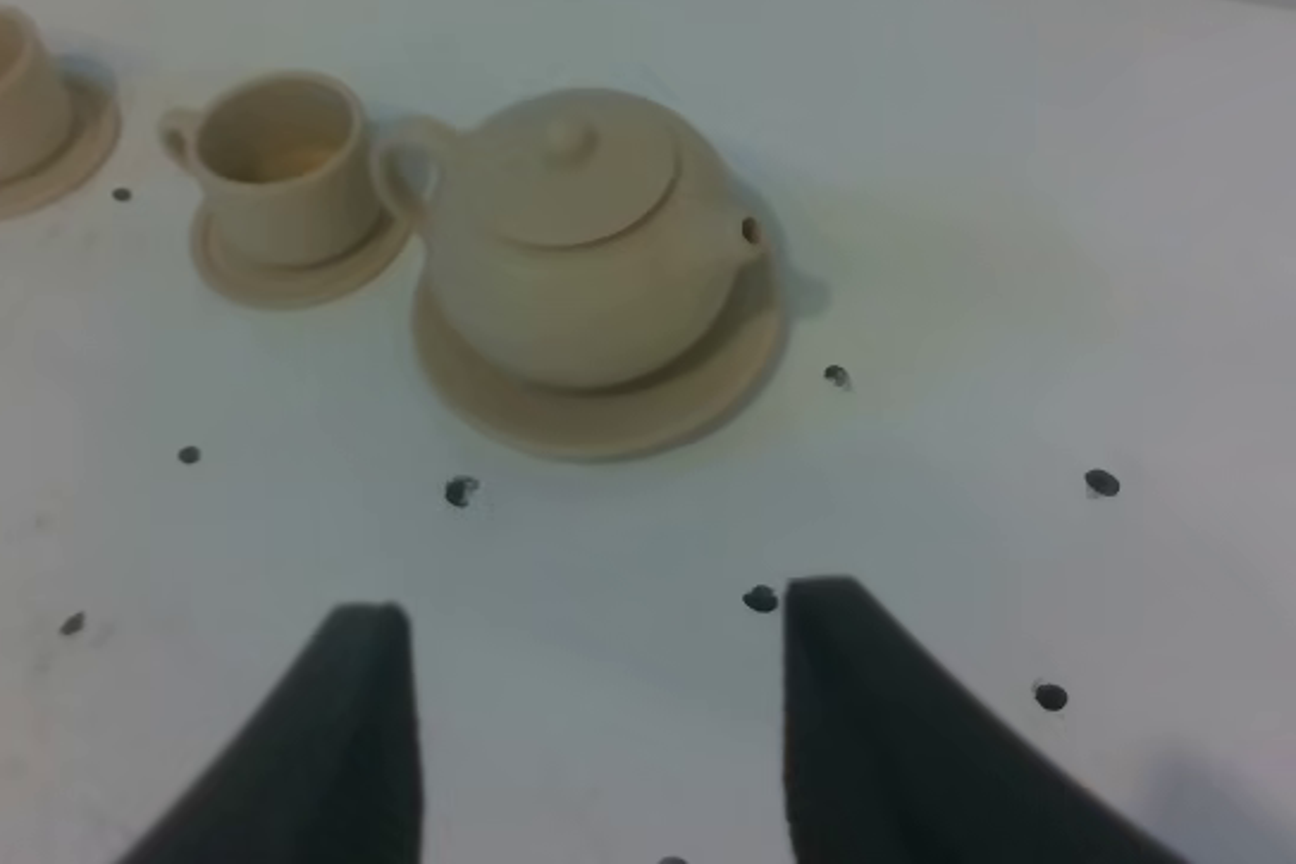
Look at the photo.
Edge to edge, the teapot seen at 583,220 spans 8.5 centimetres.
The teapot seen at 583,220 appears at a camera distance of 36.5 centimetres.
